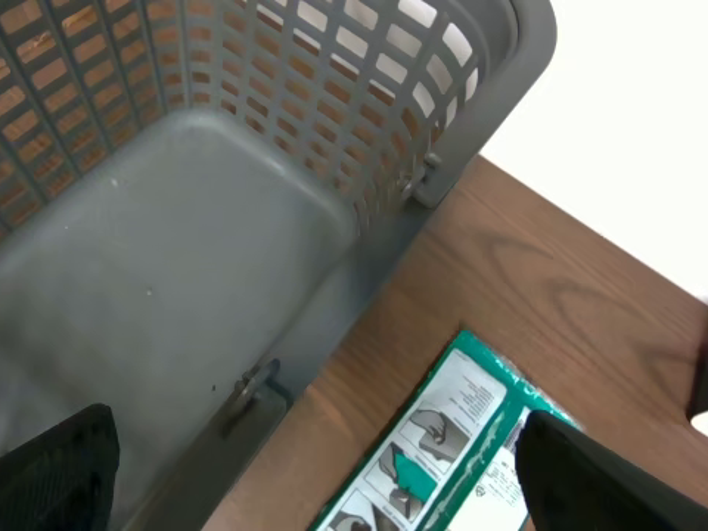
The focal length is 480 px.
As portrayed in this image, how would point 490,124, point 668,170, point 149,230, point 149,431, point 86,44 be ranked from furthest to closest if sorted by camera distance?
point 668,170
point 149,230
point 149,431
point 86,44
point 490,124

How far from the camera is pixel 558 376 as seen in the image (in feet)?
1.569

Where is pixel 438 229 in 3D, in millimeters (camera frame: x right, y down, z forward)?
(89, -39, 520)

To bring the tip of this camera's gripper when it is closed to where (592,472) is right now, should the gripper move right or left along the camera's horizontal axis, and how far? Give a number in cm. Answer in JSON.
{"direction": "right", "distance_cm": 4.3}

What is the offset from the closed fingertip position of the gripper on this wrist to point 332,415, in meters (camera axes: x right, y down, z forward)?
(-0.012, 0.096, 0.319)

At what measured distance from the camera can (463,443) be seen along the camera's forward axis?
41.7 cm

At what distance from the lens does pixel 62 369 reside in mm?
376

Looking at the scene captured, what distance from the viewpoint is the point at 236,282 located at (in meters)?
0.438

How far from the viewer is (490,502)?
40.3cm

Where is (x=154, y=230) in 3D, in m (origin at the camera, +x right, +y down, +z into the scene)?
(-0.189, -0.033, 0.438)

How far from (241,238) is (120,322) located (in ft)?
0.433

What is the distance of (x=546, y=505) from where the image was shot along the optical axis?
0.285ft

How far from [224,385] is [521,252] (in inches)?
13.31

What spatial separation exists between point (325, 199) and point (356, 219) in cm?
3.8

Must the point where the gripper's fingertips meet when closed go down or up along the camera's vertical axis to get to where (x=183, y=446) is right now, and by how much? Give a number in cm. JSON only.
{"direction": "down", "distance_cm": 11.1}

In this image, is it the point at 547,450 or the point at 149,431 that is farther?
the point at 149,431

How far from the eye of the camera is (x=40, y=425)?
0.357 meters

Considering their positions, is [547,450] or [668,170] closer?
[547,450]

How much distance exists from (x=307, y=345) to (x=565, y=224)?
46.9cm

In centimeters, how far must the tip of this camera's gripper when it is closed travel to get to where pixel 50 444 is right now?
4.7

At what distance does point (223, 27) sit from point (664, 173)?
1.407ft

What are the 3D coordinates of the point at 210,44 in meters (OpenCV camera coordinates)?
(-0.127, -0.194, 0.412)

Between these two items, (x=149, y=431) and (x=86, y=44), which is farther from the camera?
(x=149, y=431)

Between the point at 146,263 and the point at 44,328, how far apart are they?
9.9 centimetres

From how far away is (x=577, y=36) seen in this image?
0.427 metres

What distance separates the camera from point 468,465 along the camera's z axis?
0.410m

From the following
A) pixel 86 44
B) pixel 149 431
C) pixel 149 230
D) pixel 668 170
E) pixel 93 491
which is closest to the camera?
pixel 93 491
